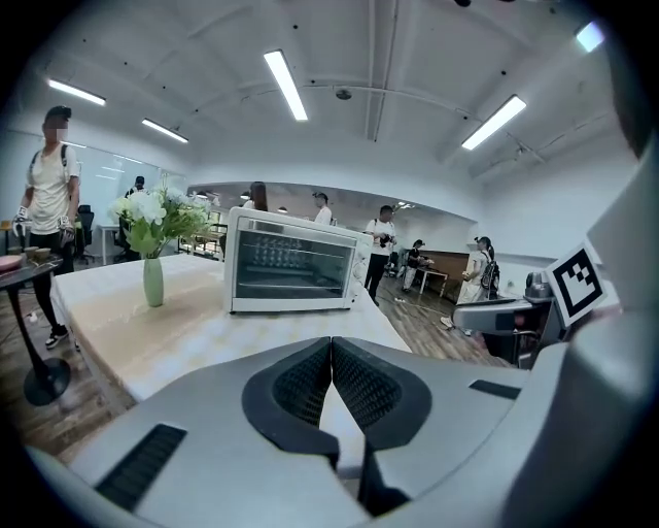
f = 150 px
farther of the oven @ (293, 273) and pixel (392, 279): pixel (392, 279)
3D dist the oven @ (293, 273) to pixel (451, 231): 553 centimeters
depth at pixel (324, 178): 348 centimeters
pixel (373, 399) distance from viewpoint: 6 centimeters
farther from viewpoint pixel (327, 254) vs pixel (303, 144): pixel (303, 144)
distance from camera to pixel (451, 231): 418 centimeters
